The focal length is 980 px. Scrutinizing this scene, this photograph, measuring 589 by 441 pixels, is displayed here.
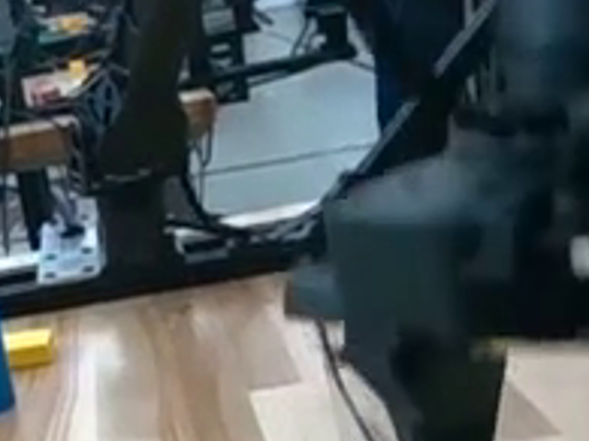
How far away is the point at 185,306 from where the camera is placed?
0.718m

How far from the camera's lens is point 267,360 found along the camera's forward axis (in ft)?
2.007

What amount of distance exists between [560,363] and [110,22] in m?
0.350

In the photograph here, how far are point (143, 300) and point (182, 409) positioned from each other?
0.659 feet

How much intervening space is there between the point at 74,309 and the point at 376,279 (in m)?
0.515

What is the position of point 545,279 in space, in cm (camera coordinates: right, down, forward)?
(5.4, 1.4, 24.2)

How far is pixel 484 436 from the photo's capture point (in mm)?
343

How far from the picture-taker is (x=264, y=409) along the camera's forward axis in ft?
1.795

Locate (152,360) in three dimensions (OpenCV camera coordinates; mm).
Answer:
(-91, 90, 628)

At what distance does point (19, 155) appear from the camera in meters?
1.782

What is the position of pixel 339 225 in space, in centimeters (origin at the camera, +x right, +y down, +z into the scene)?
(1.0, 0.2, 26.5)

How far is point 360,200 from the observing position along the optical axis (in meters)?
0.266

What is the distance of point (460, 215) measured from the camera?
0.237 meters

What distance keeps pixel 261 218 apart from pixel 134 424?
0.317 metres

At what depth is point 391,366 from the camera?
1.022ft

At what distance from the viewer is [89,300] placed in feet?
2.469

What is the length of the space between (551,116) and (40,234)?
713 mm
